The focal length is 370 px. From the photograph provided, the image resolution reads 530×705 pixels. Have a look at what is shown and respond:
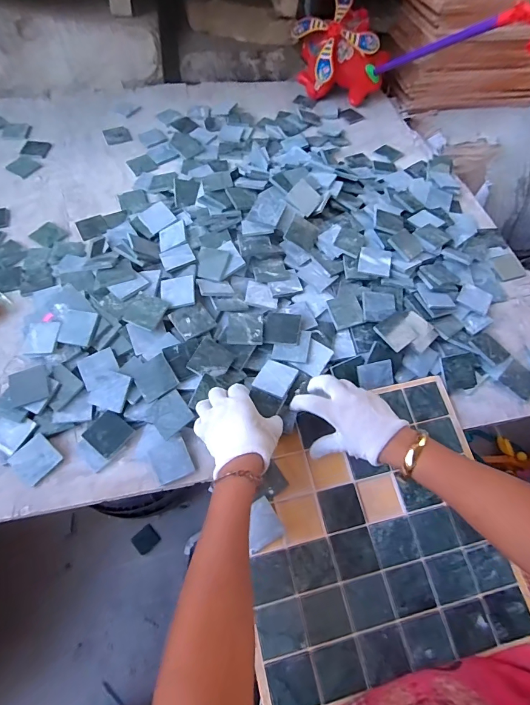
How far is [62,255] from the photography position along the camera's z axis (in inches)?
26.58

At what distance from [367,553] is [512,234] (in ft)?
3.247

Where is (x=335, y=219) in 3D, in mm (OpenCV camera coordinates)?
(121, -228, 656)

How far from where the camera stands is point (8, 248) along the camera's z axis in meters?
0.686

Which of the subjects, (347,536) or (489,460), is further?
(489,460)

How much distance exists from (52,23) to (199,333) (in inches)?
34.21

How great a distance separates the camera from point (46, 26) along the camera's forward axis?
2.876ft

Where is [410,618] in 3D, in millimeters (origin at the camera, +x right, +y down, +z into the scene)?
(165, 302, 405)

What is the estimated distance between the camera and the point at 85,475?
485 mm

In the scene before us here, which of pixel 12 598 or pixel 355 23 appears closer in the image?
pixel 12 598

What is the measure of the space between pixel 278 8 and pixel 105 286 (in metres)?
0.866

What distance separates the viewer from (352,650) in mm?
394

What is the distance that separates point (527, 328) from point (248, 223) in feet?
1.555

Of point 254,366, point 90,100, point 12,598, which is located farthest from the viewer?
point 90,100

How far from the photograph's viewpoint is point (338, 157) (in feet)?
2.708

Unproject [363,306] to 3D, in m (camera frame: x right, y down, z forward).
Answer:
(0.147, -0.068, 0.559)

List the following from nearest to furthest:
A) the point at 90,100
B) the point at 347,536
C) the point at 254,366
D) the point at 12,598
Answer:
1. the point at 347,536
2. the point at 254,366
3. the point at 12,598
4. the point at 90,100

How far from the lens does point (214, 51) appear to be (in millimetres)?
1001

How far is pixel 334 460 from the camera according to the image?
1.568 ft

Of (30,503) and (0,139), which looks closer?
(30,503)

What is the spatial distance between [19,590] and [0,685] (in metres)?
0.167

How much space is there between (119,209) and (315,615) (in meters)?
0.746

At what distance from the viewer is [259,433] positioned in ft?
1.332
